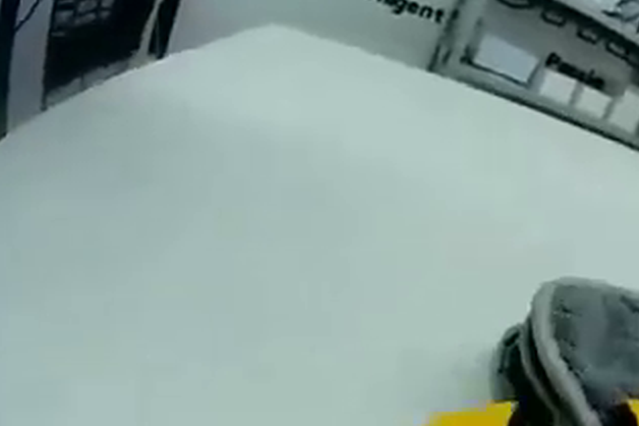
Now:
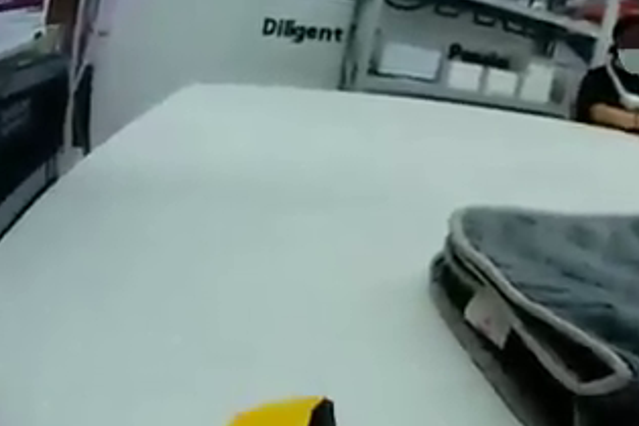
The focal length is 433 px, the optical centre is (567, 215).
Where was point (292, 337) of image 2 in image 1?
[283, 418]
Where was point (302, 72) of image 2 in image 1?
[393, 41]
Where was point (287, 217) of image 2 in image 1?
[326, 216]
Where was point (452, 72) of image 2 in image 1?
[546, 80]
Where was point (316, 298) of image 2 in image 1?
[331, 358]
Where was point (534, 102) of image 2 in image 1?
[622, 131]
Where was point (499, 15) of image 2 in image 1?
[604, 34]
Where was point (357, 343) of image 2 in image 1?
out of view
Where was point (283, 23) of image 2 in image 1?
out of view
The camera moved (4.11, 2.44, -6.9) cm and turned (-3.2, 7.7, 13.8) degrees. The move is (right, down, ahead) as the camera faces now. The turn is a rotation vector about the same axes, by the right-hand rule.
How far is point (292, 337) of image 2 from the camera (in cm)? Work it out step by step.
Same point in image 1: (283, 418)
Lens distortion: too large to triangulate
Depth by eye ~ 16.7 cm
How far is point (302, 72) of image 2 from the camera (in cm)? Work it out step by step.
Same point in image 1: (393, 41)
Lens distortion: too large to triangulate
Depth by eye ~ 214.4 cm
